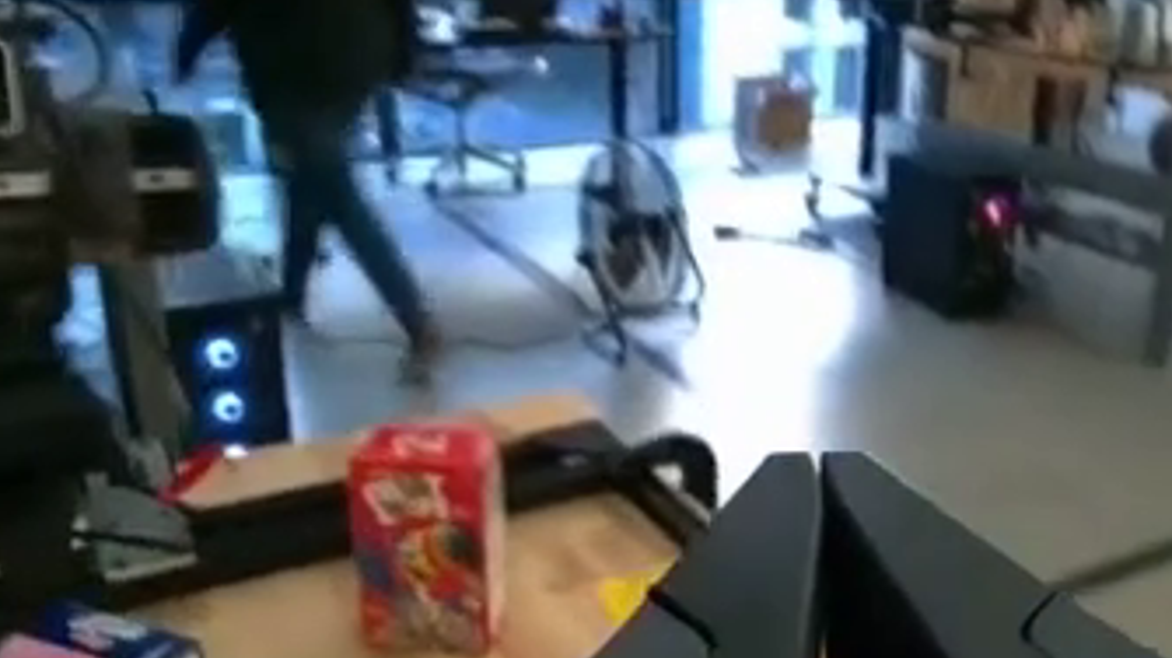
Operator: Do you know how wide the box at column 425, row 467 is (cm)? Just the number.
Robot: 8.0
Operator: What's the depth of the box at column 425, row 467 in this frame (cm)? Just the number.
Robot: 60.1
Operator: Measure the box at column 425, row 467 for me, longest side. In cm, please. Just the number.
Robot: 12.6
